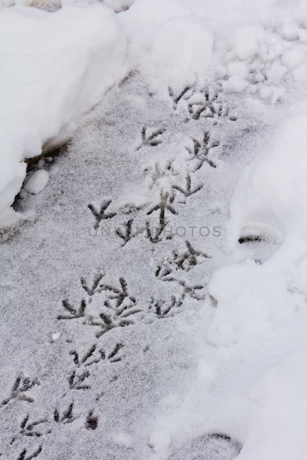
would the small snow chunk near [247, 41] be more than 0.4 ft across
No.
Estimate the camera's range to the small snow chunk near [247, 41].
~4.3 ft.
Can you estimate how wide the clump of snow near [180, 54] actually is?
~0.4 ft.
Next, the distance between the small snow chunk near [247, 41] and the clump of snow near [180, 54].
~0.4 ft.
